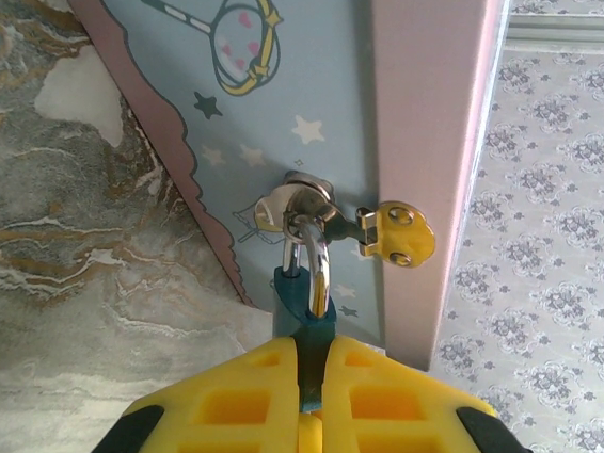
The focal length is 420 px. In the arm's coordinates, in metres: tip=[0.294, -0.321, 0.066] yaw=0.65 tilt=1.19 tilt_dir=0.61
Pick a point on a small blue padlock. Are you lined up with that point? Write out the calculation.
Small blue padlock: at (303, 305)
Going straight down, the gripper lands at: (131, 307)
Gap right in the picture ≈ 0.008 m
Gap up in the picture ≈ 0.009 m
Picture right, in the arm's axes = (cos(yaw), sin(yaw)) = (cos(0.65), sin(0.65)) = (0.796, 0.605)
Picture up, in the arm's axes = (-sin(yaw), cos(yaw)) = (-0.605, 0.796)
Move = gap right × picture right + gap up × picture up = 0.008 × (0.796, 0.605) + 0.009 × (-0.605, 0.796) = (0.001, 0.012) m
New position = tip + move = (0.294, -0.321) + (0.001, 0.012) = (0.295, -0.309) m
Distance to move = √(0.001² + 0.012²) = 0.012 m
Lined up (within 0.02 m)? 0.012 < 0.02, so yes
